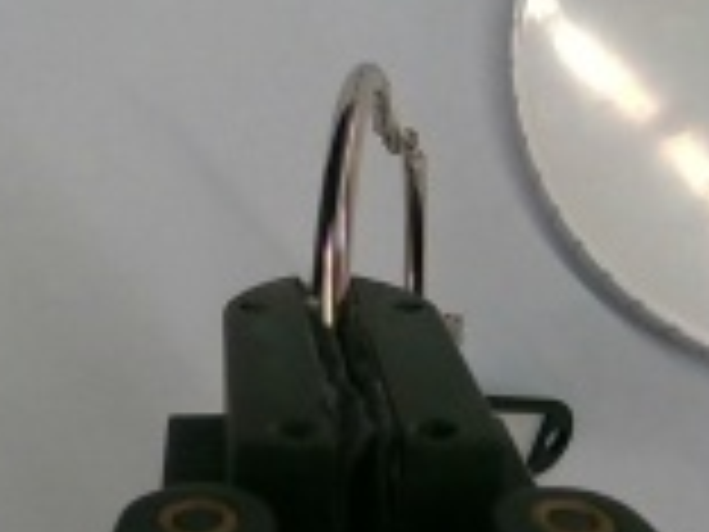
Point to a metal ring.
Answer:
(370, 188)

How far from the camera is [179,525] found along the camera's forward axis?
7.0 centimetres

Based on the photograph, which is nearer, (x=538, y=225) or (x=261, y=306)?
(x=261, y=306)

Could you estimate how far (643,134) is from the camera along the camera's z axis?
0.839ft

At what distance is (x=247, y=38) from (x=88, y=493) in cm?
14.0

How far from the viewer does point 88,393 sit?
28.2 centimetres

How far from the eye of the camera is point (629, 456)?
0.26m

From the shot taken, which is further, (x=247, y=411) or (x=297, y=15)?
(x=297, y=15)

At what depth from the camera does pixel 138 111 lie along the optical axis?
0.29 metres

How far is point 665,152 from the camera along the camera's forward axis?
0.26 meters

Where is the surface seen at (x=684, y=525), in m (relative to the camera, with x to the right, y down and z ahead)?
(0.082, 0.065, 0.256)

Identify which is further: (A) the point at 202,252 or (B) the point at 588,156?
(A) the point at 202,252

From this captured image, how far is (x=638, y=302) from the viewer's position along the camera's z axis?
251 mm

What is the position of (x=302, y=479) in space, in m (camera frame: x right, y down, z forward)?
(-0.004, 0.017, 0.078)

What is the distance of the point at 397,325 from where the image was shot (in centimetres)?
10.5

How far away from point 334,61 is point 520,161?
0.193 ft

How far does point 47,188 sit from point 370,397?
0.22m
